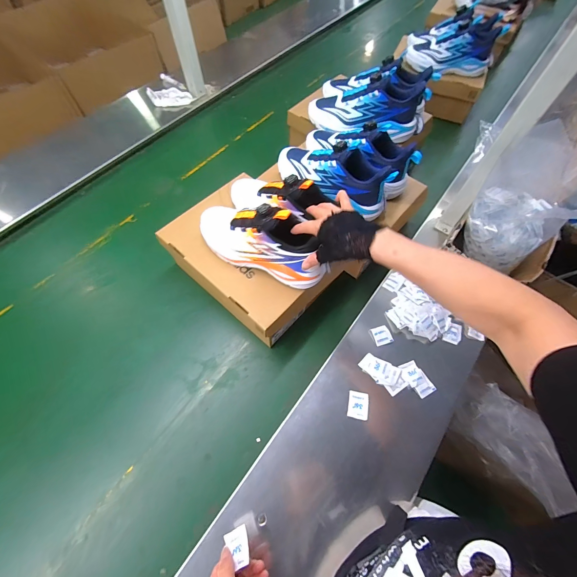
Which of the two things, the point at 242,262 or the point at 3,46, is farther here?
the point at 3,46

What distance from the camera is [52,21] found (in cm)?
166.7

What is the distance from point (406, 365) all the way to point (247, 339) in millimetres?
325

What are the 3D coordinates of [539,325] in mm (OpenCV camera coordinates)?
(238, 35, 272)

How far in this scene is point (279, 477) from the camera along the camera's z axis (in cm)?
48.6

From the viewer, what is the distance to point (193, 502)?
0.486m

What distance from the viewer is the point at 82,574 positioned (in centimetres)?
43.1

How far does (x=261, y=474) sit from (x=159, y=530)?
18.3 centimetres

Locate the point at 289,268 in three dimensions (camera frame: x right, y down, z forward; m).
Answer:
(0.001, -0.034, 0.496)

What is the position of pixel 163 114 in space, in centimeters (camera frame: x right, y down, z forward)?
(-41.3, -57.6, 94.7)

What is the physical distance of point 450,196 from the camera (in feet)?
2.450

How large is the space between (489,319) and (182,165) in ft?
3.065

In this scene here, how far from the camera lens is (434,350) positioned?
1.870ft

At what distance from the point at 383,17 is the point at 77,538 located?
1.948 metres

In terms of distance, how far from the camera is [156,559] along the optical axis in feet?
1.467

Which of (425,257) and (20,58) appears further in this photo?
(20,58)

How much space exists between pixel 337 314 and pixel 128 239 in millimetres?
559

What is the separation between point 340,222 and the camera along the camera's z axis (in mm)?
413

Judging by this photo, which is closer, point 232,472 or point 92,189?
point 232,472

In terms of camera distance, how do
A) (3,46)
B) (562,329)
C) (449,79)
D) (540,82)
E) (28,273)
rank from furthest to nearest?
(3,46) > (449,79) > (28,273) > (540,82) > (562,329)

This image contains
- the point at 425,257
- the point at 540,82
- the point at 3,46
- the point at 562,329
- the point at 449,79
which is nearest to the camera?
the point at 562,329

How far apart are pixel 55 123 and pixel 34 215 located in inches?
37.84

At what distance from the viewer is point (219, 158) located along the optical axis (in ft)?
2.921
